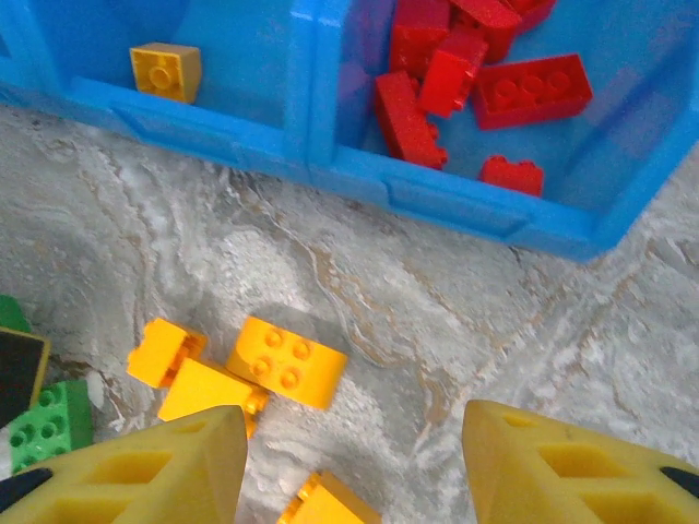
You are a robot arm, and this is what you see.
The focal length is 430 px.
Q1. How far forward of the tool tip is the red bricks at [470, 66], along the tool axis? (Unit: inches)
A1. Still 6.7 in.

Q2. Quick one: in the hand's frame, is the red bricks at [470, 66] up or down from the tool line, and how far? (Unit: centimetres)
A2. It's 7.0 cm up.

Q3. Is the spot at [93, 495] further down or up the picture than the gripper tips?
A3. The spot at [93, 495] is further down in the picture.

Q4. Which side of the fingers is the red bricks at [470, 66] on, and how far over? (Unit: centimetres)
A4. 6.1 cm right.

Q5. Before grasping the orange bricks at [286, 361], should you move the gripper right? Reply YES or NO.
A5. NO

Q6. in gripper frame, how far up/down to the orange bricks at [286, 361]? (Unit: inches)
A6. Shift 2.8 in down.

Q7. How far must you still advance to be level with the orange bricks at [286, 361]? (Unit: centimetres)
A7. Roughly 11.2 cm.

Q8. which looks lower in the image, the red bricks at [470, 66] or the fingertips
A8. In the image, the fingertips appear lower than the red bricks at [470, 66].

